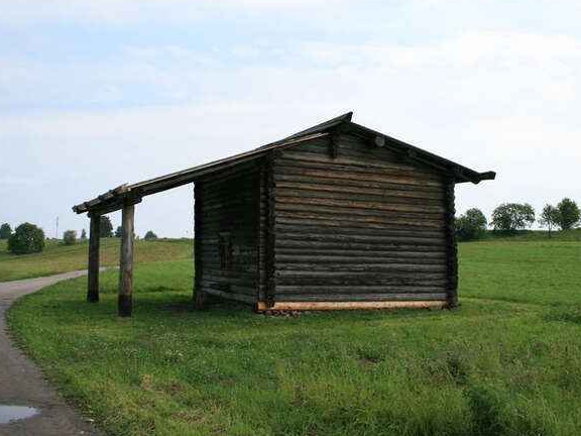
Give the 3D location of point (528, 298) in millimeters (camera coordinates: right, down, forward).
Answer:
(10356, 3492, 23449)

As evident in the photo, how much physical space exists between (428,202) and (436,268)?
2472mm

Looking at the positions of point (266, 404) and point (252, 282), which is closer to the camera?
point (266, 404)

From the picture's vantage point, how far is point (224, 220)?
779 inches

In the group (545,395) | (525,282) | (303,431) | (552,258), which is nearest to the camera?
(303,431)

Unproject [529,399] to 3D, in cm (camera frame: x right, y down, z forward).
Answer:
(299, 227, 677)

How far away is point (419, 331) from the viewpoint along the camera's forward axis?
1349 centimetres

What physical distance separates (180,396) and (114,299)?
647 inches

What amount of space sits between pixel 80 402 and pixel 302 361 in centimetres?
393

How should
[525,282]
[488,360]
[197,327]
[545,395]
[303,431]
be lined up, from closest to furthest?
[303,431], [545,395], [488,360], [197,327], [525,282]

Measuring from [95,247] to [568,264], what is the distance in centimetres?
3672

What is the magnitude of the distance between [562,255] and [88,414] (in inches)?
2076

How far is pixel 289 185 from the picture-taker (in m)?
17.4

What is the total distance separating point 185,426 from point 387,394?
95.5 inches

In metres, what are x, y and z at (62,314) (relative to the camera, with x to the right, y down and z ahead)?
(-7.07, 2.98, 16.69)

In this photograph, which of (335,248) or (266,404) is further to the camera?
(335,248)

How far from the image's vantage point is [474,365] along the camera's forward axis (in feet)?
27.8

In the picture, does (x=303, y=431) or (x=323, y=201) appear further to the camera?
(x=323, y=201)

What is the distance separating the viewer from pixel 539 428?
5.23 metres

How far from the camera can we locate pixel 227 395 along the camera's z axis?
7169mm

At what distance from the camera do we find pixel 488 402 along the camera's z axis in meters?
5.24

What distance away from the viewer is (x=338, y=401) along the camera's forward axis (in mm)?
6448

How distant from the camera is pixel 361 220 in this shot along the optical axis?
18610mm
